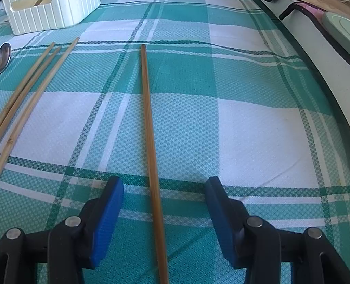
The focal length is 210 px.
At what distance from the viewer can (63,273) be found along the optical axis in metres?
0.049

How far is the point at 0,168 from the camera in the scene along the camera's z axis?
0.119m

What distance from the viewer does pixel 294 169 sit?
13.3 centimetres

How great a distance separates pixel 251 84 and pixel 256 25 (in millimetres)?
164

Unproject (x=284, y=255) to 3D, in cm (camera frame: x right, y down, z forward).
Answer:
(4.4, 4.6, 6.6)

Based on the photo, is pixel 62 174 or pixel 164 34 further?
pixel 164 34

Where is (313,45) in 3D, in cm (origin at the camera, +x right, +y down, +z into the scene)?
(16.6, -10.9, 18.8)

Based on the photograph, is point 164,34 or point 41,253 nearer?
point 41,253

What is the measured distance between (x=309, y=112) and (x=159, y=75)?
147 millimetres

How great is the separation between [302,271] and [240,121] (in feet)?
0.400

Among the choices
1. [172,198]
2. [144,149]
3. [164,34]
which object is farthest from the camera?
[164,34]

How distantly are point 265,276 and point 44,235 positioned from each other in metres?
0.083

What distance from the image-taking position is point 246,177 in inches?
5.18

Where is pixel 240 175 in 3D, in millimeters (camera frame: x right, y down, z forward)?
(43, 22, 132)

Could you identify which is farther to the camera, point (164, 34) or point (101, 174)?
point (164, 34)

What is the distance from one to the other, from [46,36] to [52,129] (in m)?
0.207

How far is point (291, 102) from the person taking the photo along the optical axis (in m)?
0.173

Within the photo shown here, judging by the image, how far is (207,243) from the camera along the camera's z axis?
4.22 inches

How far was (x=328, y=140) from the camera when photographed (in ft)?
0.482

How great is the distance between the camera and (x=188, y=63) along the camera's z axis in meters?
0.204

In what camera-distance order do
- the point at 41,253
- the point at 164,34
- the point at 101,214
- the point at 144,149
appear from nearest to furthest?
the point at 41,253 < the point at 101,214 < the point at 144,149 < the point at 164,34

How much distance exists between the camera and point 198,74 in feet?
0.631

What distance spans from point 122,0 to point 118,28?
0.492 feet
